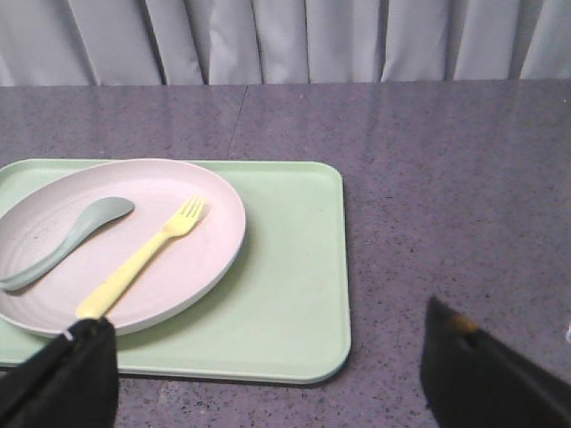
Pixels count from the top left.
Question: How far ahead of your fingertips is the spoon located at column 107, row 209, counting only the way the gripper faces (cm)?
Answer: 34.5cm

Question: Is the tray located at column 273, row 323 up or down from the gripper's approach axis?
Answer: down

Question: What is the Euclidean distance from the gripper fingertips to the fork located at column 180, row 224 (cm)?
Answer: 35.5cm

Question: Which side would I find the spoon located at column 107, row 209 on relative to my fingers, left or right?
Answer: left

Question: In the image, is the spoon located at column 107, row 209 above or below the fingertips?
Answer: above

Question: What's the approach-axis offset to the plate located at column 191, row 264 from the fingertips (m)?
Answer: 0.284m

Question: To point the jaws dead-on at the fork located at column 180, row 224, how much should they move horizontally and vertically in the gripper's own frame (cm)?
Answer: left: 7.6cm and down: 9.9cm

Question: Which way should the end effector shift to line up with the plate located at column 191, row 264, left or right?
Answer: left

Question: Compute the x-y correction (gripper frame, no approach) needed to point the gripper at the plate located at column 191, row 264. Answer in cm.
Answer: left: 6.1cm and down: 11.8cm

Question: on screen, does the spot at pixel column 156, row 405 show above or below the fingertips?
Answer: below

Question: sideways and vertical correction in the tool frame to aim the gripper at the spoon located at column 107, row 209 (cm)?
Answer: left: 14.8cm and down: 8.9cm

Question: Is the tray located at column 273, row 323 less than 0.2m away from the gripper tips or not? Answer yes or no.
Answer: no

